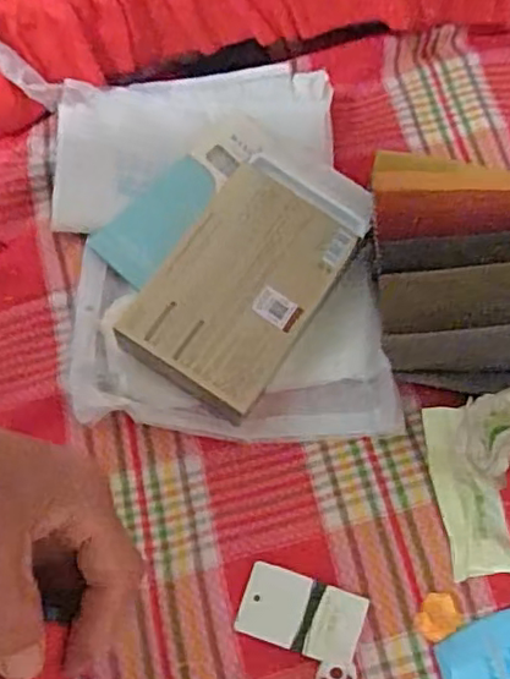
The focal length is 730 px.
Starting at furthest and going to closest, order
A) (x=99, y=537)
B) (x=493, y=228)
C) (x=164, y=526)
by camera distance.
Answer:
1. (x=493, y=228)
2. (x=164, y=526)
3. (x=99, y=537)

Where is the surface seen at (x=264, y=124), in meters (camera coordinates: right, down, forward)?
(0.008, -0.166, 0.572)

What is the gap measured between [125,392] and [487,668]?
0.283 m

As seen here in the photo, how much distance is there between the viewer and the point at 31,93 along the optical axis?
1.870 ft

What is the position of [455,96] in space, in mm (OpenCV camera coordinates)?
(173, -209, 627)

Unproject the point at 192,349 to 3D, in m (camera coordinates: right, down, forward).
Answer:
(-0.039, 0.007, 0.465)

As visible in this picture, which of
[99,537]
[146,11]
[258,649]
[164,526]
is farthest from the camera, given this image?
[146,11]

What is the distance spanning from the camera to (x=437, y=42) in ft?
2.150

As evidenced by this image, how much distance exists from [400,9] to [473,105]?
0.103 metres

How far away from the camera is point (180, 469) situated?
0.486 m

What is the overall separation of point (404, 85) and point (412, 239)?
19.4 centimetres

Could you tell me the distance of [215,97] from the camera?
0.585 m

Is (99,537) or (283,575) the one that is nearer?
(99,537)

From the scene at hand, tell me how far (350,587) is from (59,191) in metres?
0.363

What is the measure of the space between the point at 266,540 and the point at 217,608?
1.99 inches

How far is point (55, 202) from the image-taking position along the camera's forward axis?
57.2cm

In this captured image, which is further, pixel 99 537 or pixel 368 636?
pixel 368 636

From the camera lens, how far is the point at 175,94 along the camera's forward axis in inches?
23.28

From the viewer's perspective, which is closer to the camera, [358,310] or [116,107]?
[358,310]

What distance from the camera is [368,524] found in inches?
17.63

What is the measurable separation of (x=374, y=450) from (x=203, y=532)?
123 mm

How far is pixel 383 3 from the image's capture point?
0.620 m

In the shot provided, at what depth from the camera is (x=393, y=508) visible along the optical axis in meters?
0.452
